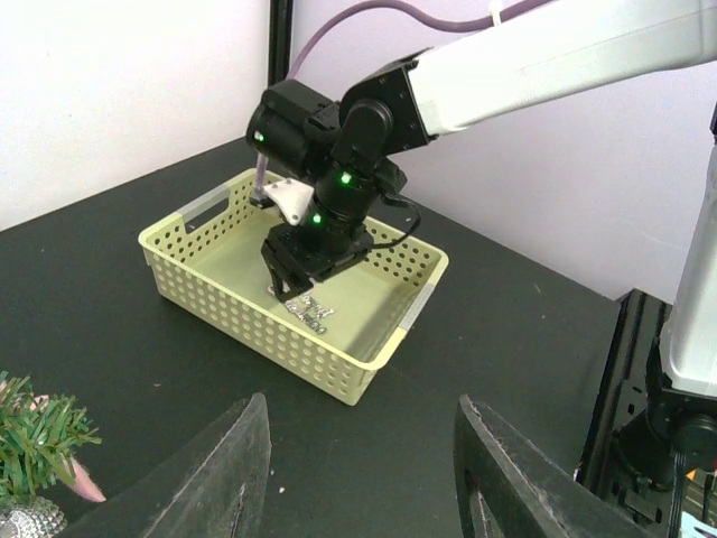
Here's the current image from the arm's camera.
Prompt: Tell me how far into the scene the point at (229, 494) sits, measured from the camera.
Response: ~0.071 m

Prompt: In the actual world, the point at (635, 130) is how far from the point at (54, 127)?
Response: ~0.768 m

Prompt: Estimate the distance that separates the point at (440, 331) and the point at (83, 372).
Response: ~0.392 m

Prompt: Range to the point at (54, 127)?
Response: ~0.565 m

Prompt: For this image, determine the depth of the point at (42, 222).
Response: ~0.569 m

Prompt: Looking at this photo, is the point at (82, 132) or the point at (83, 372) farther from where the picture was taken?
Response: The point at (82, 132)

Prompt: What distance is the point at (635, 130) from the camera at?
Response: ~0.581 m

